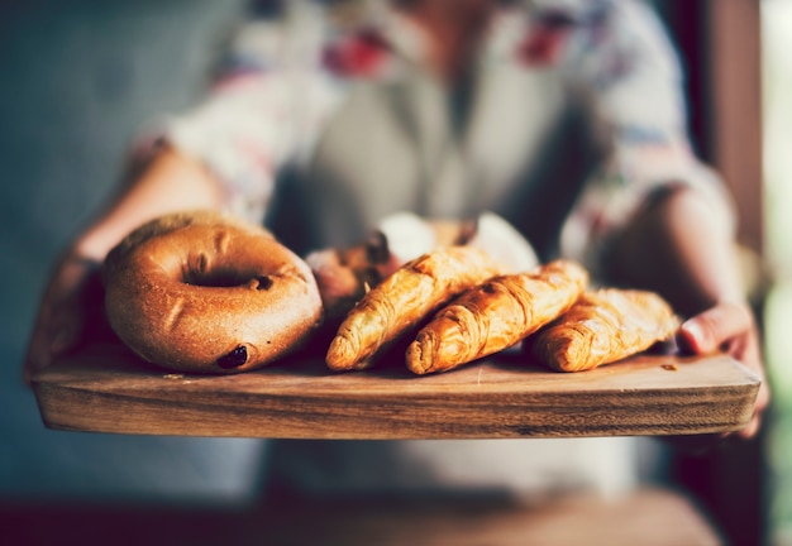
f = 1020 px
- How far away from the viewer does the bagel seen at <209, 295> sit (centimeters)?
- 51 centimeters.
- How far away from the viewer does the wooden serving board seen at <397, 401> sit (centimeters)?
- 48 centimeters.
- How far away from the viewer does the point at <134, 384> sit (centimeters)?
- 49 centimeters.
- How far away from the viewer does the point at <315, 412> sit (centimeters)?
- 49 centimeters.
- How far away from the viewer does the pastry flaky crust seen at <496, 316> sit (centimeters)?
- 51 centimeters.
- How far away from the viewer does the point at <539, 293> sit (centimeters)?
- 52 centimeters.
